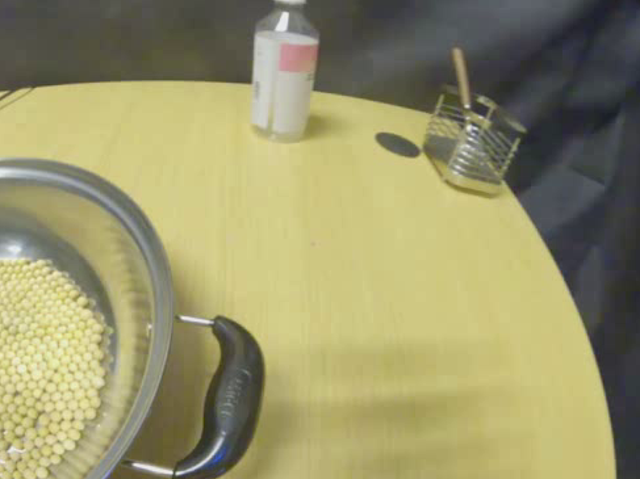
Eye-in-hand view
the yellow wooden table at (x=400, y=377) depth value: 25.8 cm.
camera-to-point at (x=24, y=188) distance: 21.7 cm.
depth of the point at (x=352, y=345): 26.7 cm.
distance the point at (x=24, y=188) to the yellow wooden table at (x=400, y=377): 27.6 cm.
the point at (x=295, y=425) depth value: 21.4 cm.
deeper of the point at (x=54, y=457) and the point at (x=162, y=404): The point at (x=162, y=404).
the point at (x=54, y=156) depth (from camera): 37.3 cm.
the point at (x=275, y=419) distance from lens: 21.4 cm.
